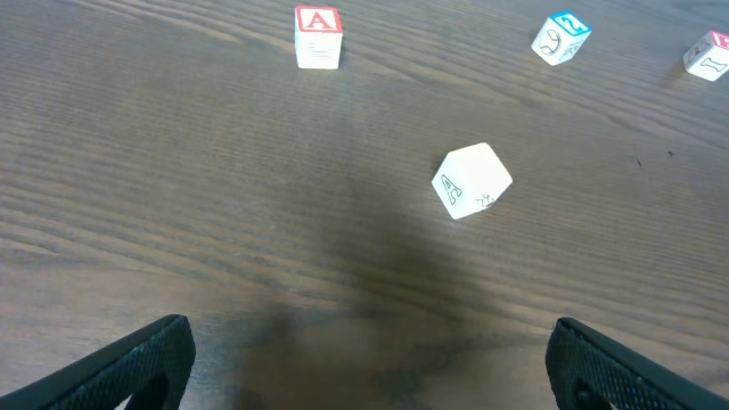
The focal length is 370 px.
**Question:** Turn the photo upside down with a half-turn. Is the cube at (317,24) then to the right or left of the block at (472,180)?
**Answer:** right

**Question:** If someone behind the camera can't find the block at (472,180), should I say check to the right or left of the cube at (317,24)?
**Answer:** right

